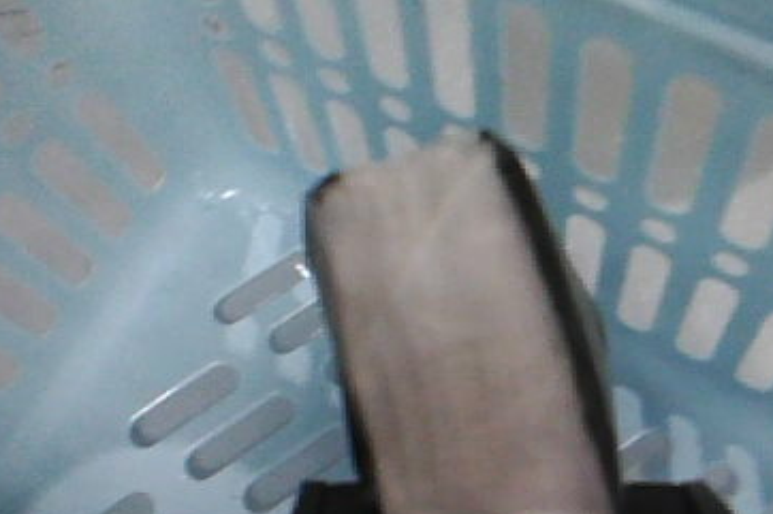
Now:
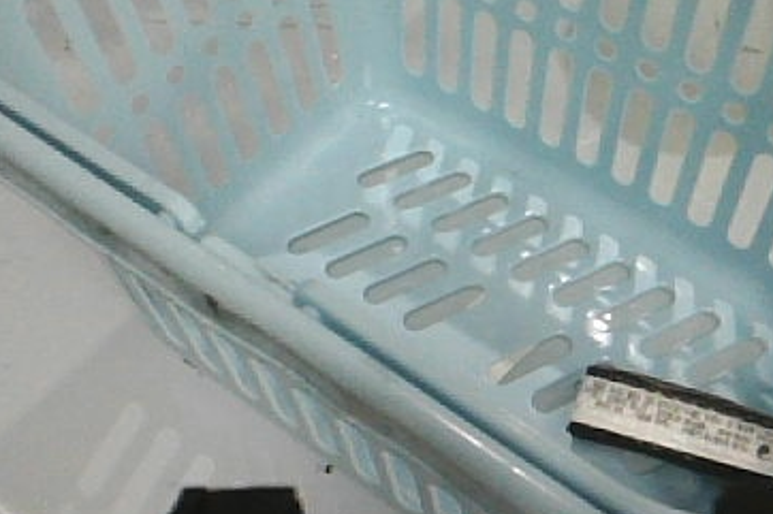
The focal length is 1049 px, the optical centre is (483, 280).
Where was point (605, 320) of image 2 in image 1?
hidden
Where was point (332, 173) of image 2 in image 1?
[179, 308]
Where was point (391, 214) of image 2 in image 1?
[267, 363]
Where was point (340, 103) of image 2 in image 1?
[173, 202]
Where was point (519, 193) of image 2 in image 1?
hidden
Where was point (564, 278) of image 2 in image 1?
hidden
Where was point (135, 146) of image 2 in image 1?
out of view
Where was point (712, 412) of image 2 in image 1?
out of view
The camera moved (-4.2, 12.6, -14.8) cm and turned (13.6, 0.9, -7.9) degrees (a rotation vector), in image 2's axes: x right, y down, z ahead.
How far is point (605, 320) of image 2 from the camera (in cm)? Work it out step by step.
In image 1: hidden, so can't triangulate
Estimated depth: about 44.3 cm
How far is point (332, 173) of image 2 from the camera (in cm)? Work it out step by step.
In image 1: (179, 308)
Lens distortion: small
Corrected for the turn = (179, 308) rotated by (-13.6, -0.9, 7.9) degrees = (133, 518)
Disparity in y = 518 - 173 = 345 px
Pixels from centre = 518 - 280 = 238 px
Depth = (focal length * move down - pixels from centre * move ahead) / disparity = (1049 * 12.6 - 238 * (-14.8)) / 345 = (13217.4 - (-3522.4)) / 345 = 16739.8 / 345 = 48.5 cm
